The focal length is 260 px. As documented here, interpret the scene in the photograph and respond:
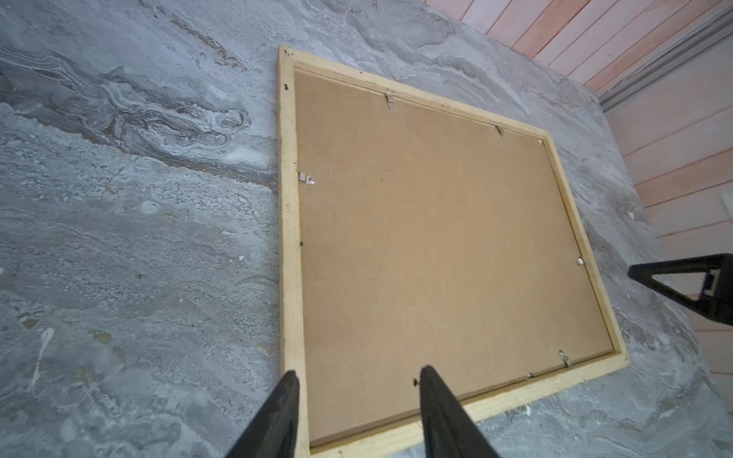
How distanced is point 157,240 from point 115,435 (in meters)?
0.110

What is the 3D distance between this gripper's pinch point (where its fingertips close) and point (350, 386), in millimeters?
119

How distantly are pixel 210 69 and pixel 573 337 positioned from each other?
1.597 feet

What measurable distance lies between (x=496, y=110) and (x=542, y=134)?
8.7 cm

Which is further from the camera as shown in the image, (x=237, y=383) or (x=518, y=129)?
(x=518, y=129)

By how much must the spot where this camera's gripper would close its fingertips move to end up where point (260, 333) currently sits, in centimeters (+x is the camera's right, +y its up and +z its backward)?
(-7.2, -1.6, -9.6)

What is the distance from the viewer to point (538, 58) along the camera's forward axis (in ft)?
1.767

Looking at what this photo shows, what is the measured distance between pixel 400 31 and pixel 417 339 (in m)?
0.393

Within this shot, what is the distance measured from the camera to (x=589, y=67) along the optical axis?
571mm

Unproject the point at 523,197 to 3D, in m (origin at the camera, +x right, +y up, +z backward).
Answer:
(0.232, 0.051, -0.361)

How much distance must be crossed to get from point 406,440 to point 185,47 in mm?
366

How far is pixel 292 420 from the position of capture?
0.267 feet

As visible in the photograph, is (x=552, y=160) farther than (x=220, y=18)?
Yes

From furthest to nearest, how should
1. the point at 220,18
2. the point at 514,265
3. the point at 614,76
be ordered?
the point at 614,76
the point at 514,265
the point at 220,18

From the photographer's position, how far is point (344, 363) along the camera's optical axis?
20.1 cm

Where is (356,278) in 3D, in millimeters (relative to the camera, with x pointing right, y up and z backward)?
(-2, -34, -225)

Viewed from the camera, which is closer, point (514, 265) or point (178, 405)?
point (178, 405)

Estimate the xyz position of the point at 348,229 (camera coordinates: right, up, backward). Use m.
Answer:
(-0.010, 0.006, -0.235)

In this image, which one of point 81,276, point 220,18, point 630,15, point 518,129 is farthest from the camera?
point 630,15

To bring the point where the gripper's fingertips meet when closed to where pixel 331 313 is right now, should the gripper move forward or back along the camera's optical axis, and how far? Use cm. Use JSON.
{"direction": "forward", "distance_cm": 11.4}

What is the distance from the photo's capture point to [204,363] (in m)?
0.172

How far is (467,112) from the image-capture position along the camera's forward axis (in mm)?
357

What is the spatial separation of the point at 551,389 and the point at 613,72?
705mm

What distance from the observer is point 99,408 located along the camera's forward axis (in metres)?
0.147

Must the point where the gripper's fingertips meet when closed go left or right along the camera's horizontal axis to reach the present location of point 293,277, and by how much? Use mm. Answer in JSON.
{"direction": "left", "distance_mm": 50}

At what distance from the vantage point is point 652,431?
342mm

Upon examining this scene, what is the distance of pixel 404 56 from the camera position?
35.9 cm
